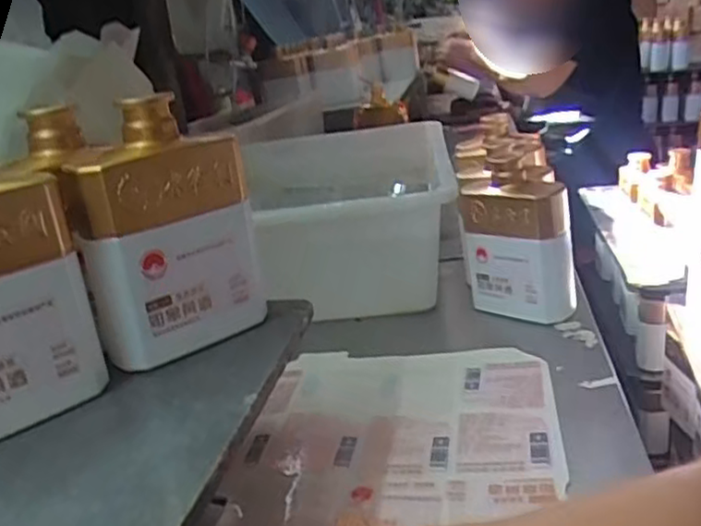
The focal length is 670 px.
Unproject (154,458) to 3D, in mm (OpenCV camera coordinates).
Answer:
(-99, 99, 344)

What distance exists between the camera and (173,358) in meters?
0.443

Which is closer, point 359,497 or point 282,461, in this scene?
point 359,497

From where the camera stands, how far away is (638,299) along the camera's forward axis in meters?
1.172

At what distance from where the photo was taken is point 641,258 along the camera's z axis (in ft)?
3.907

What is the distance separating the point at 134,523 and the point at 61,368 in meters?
0.131

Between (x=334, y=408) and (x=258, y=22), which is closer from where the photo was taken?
(x=334, y=408)

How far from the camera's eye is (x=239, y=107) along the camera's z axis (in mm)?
1653

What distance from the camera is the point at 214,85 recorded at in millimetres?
1643

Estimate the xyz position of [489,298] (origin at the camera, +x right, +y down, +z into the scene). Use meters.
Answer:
(0.150, 0.038, 0.724)

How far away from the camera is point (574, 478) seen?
468mm

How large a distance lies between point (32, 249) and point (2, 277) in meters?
0.022

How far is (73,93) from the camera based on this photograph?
2.690ft

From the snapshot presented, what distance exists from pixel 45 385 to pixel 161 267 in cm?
9.4

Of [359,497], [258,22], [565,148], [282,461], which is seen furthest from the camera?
[258,22]

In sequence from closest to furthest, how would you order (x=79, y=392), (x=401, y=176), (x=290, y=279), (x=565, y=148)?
(x=79, y=392) → (x=290, y=279) → (x=401, y=176) → (x=565, y=148)

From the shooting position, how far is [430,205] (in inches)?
26.54

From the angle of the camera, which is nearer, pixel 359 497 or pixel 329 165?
pixel 359 497

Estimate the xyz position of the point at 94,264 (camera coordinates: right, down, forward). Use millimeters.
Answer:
(-158, 1, 419)

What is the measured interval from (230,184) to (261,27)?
6.717 feet

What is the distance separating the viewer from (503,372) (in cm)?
61.1

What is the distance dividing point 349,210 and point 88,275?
32.4 centimetres

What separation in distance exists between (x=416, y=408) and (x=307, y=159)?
662mm
